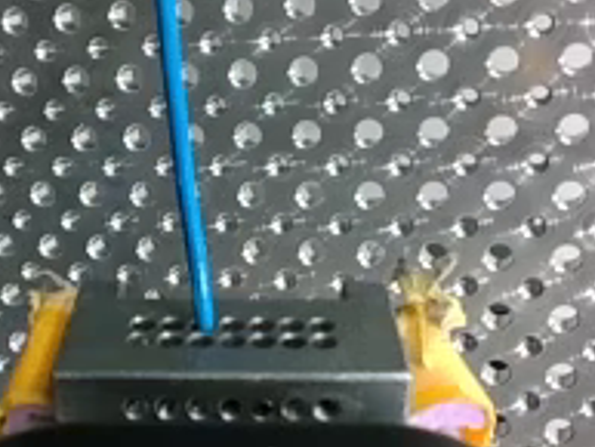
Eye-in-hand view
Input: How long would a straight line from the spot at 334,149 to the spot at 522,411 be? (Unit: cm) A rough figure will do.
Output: roughly 12 cm
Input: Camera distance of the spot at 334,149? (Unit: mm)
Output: The depth is 326 mm.
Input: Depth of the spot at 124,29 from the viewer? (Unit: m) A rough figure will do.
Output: 0.33 m from the camera.
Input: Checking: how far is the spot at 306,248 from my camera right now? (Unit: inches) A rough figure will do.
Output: Depth: 13 in.
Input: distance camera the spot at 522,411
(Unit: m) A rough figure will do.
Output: Its depth is about 0.34 m.
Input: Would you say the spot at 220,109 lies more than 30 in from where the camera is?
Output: no
